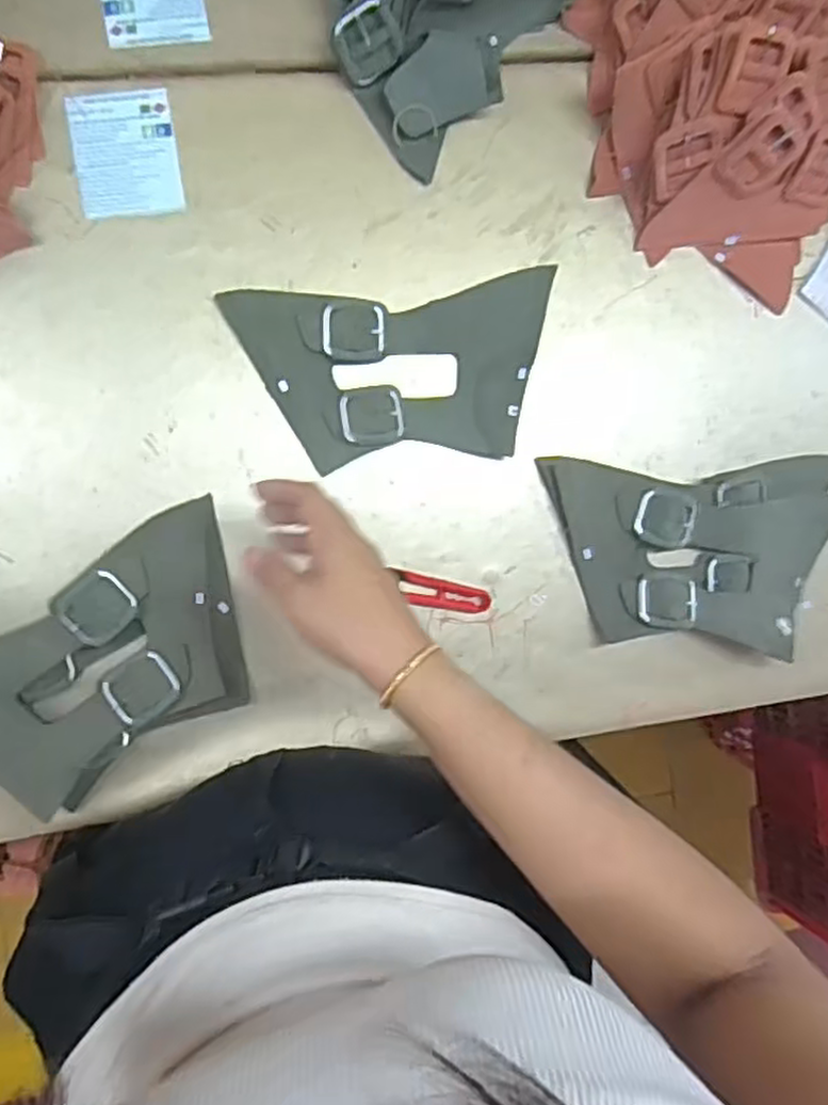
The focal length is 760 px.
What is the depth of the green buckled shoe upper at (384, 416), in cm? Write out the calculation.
Edges: (214, 301), (554, 275)
True span ≈ 25.5 cm
Apparent span = √((554 - 214)² + (301 - 275)²) = 341 px
Depth = focal length · true span / apparent span = 760 · 25.5 / 341 = 56.8 cm
